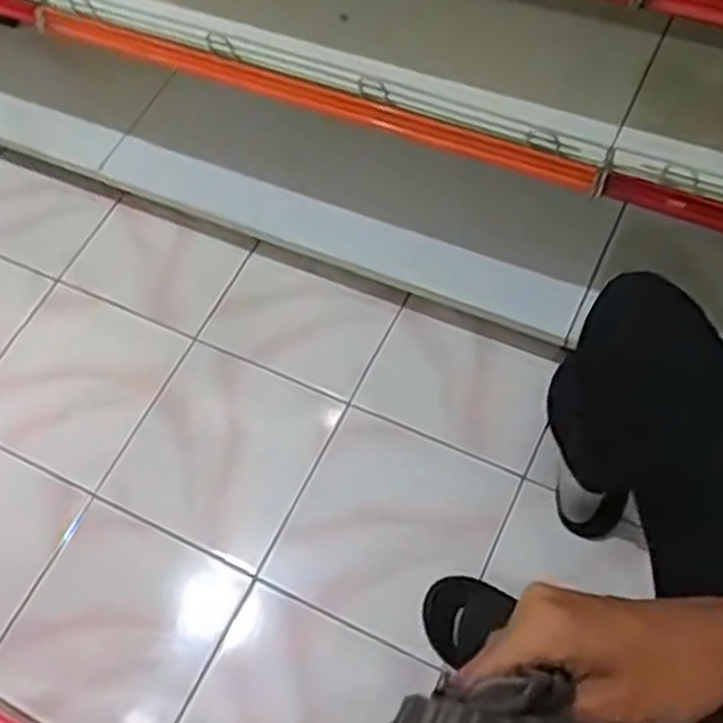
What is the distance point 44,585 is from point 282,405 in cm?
42.0

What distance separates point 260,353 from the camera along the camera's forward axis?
1.423 metres

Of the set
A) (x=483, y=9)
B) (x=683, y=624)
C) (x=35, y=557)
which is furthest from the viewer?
(x=35, y=557)

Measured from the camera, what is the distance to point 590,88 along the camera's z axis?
4.054 feet

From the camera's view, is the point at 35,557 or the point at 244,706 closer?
the point at 244,706

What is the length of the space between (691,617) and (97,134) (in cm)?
135.1

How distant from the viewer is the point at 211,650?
1270mm

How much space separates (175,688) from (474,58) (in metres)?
0.994

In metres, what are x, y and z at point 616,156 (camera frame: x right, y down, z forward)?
(0.289, -0.233, 0.982)

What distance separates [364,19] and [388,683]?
3.152 feet

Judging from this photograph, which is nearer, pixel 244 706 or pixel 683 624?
pixel 683 624

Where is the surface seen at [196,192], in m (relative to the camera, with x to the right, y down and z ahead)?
(-0.272, -0.279, 1.460)

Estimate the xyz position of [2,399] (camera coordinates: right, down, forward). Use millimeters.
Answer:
(-601, 61, 1519)

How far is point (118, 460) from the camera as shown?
55.59 inches

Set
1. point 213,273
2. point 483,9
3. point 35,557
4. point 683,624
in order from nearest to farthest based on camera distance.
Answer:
point 683,624 → point 483,9 → point 35,557 → point 213,273

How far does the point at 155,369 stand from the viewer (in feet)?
4.819

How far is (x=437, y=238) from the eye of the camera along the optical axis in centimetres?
136.0

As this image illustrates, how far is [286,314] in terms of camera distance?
4.771 feet

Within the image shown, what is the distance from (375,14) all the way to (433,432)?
63.6 cm

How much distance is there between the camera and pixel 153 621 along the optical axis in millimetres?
1281

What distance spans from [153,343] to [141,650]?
483 millimetres

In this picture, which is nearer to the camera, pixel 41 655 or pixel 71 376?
pixel 41 655

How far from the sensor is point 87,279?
5.009ft
